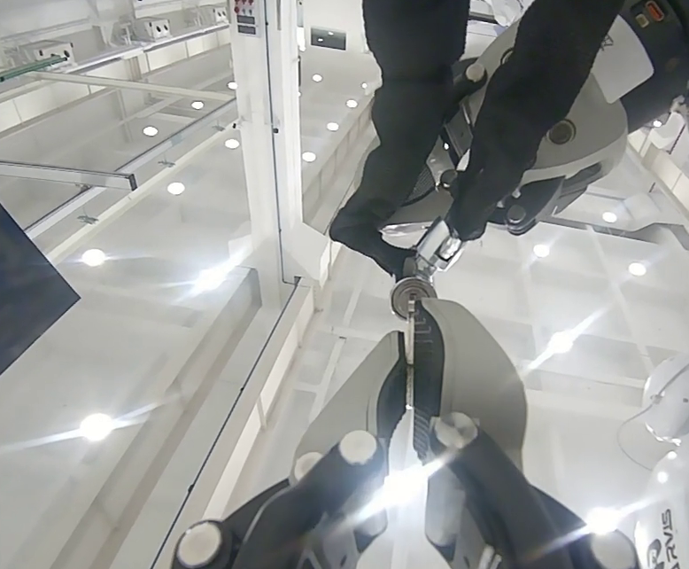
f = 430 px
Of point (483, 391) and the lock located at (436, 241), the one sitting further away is the lock located at (436, 241).
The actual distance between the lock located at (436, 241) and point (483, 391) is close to 88 millimeters.
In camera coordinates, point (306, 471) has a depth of 88 millimeters.
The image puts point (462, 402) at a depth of 100 millimeters.
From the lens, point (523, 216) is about 199 millimeters away.
